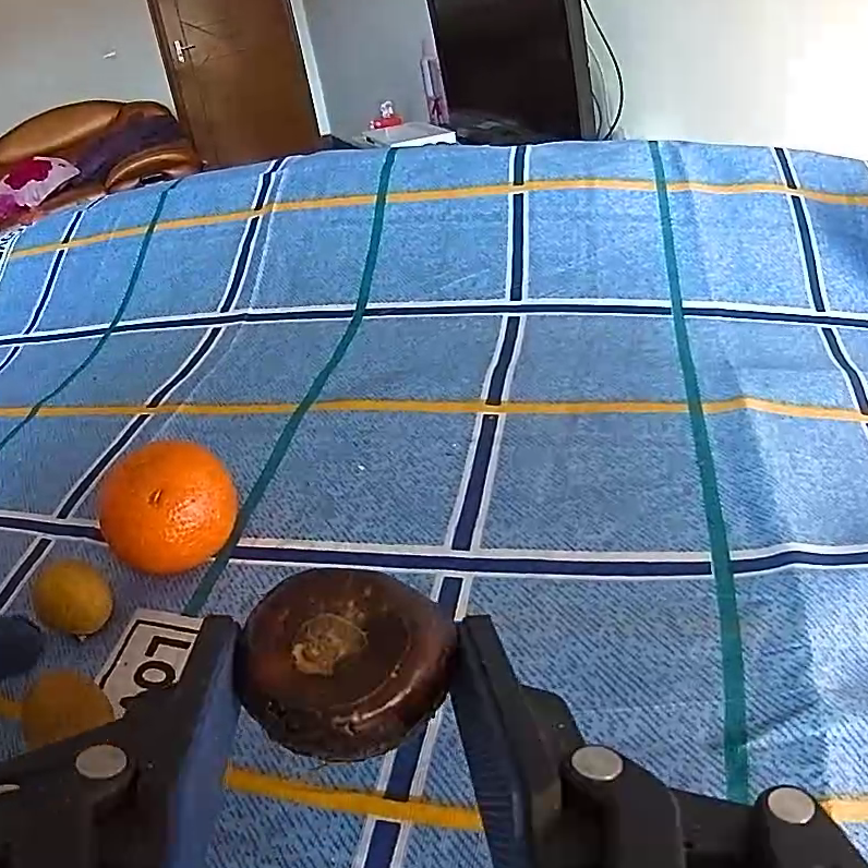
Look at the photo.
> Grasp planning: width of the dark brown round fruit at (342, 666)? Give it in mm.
roughly 34mm
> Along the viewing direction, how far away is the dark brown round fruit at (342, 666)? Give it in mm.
roughly 104mm
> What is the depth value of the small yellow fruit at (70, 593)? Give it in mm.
roughly 191mm
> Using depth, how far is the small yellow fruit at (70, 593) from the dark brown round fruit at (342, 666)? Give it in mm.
roughly 121mm
